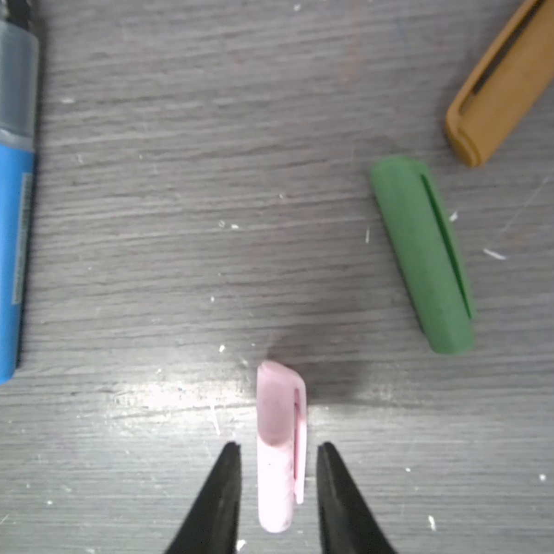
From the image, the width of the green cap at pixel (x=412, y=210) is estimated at 1.9cm.
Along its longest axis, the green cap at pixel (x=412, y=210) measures 5.7cm.
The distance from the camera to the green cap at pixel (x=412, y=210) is 8.8cm.
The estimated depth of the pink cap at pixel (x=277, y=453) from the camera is 9.5cm.
